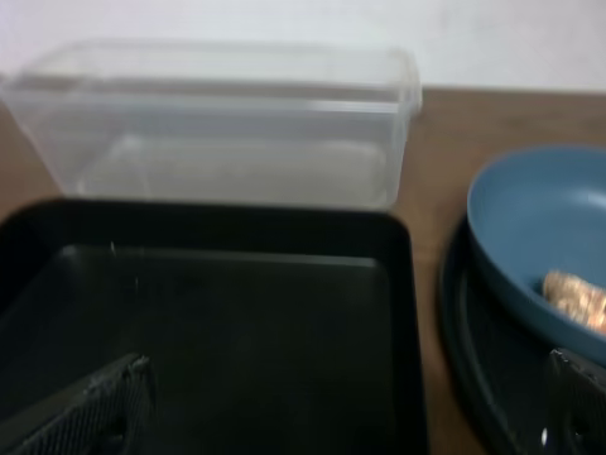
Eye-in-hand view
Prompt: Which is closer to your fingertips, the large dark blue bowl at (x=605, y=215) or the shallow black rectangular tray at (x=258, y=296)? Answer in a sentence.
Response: Checking the large dark blue bowl against the shallow black rectangular tray, the one nearer my gripper is the shallow black rectangular tray.

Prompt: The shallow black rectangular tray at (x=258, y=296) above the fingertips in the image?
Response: Yes.

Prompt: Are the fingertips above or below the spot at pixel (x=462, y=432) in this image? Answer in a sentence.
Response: The fingertips appear above the spot at pixel (x=462, y=432) in the image.

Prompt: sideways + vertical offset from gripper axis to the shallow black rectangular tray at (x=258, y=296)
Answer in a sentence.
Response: Aligning the claw with the shallow black rectangular tray at (x=258, y=296) in the gripper frame takes 6.1 cm to the left and 9.0 cm down.

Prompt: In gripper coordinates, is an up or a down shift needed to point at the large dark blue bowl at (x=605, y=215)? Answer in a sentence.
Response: In gripper coordinates, the vertical direction toward the large dark blue bowl at (x=605, y=215) is down.

